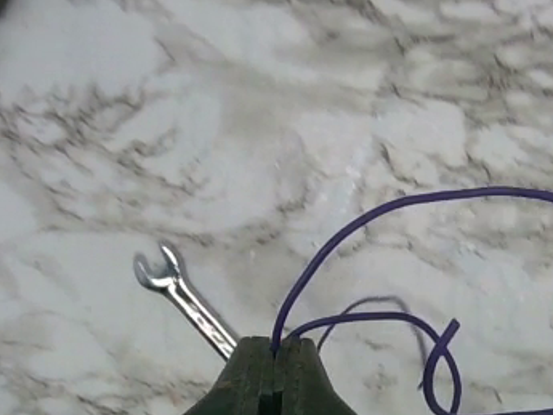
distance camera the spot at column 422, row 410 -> 280 millimeters.
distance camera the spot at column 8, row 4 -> 369 millimeters.
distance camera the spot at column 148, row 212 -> 331 millimeters.
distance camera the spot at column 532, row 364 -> 269 millimeters.
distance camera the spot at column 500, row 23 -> 290 millimeters.
